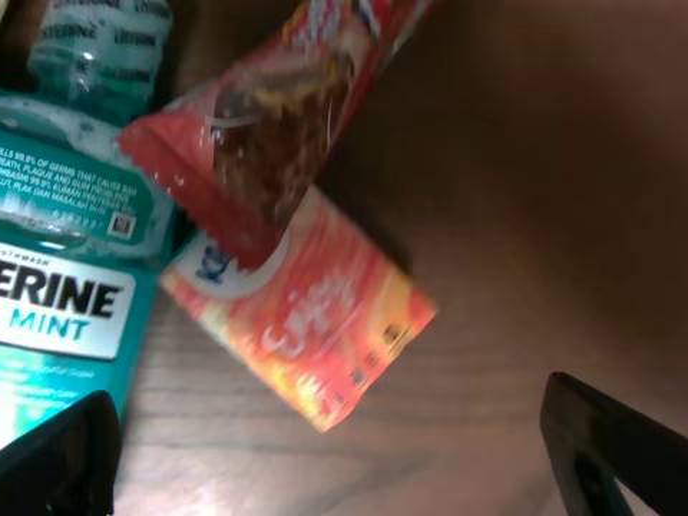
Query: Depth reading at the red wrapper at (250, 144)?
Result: Roughly 125 mm.
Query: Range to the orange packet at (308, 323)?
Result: Roughly 142 mm.
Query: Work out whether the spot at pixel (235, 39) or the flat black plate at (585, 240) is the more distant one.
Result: No flat black plate in view.
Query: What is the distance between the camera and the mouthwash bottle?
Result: Roughly 115 mm.
